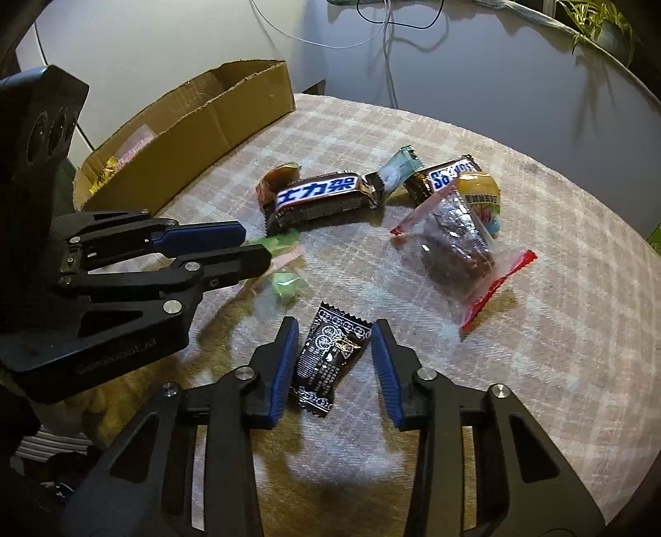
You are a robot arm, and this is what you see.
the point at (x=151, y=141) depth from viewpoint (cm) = 15.0
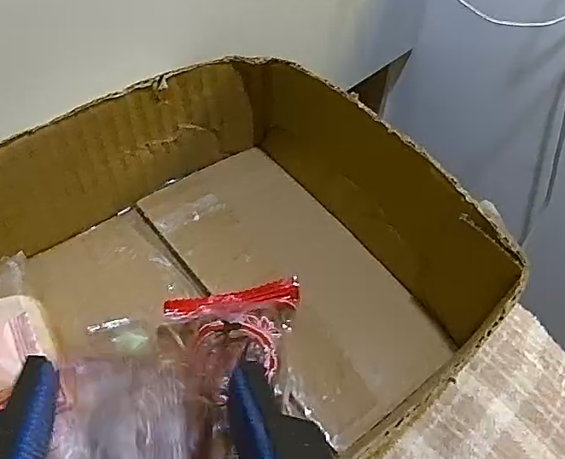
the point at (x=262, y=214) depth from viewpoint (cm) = 25.7
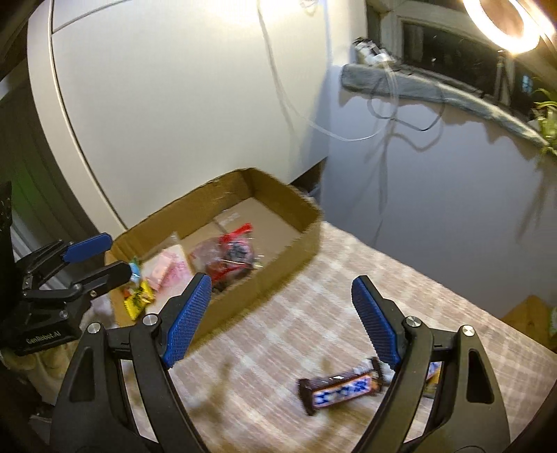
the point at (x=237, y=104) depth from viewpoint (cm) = 36.2
